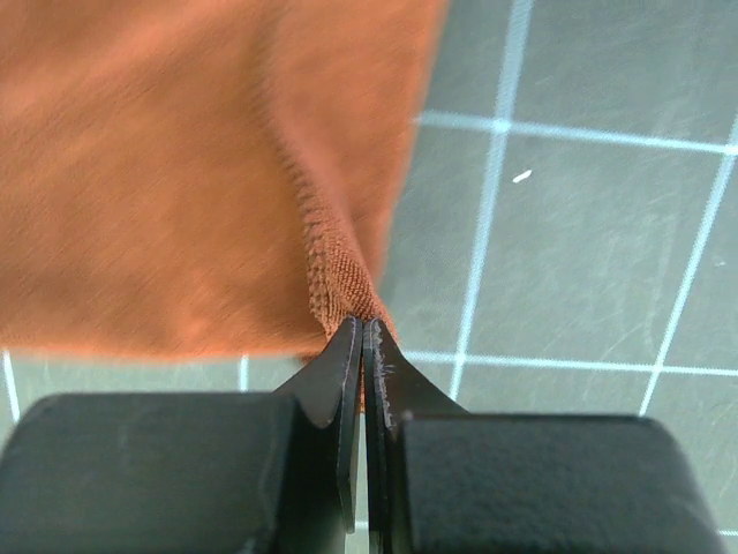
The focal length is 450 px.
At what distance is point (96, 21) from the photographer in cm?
15.8

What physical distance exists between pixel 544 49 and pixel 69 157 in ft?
0.62

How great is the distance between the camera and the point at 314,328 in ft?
0.64

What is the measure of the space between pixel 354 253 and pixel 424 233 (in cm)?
4.2

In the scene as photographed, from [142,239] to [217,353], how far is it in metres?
0.06

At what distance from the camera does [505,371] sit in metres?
0.22

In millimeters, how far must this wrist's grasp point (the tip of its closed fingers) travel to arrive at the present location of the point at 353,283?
22

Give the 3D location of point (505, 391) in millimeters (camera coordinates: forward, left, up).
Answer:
(228, -68, -58)

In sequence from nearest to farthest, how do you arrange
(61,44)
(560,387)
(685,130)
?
(61,44)
(685,130)
(560,387)

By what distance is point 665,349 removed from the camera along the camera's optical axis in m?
0.23

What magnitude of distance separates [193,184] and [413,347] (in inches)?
4.78

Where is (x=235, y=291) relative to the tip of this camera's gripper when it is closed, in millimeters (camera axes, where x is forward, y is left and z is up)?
(41, 54, 12)

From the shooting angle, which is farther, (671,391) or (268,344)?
(671,391)

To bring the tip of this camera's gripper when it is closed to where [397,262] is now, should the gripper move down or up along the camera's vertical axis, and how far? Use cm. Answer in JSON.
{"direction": "up", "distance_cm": 2.4}

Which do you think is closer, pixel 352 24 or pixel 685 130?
pixel 352 24

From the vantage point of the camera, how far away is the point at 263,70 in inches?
6.54

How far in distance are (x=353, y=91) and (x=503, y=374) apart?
149mm

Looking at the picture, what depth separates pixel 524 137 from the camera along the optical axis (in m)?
0.19

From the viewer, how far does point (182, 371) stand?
0.701 ft

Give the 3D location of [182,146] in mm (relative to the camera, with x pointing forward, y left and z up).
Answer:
(174, 73, 51)

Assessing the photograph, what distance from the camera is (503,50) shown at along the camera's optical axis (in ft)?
0.58

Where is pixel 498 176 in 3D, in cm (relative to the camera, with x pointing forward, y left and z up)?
(19.2, -5.5, 4.3)

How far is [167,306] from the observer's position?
0.19 meters

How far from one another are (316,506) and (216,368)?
168 mm

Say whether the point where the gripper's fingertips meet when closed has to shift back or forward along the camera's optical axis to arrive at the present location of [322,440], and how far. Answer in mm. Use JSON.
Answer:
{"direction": "back", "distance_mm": 93}

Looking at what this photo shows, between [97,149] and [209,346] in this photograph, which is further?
[209,346]

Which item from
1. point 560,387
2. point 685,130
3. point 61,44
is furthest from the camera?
point 560,387
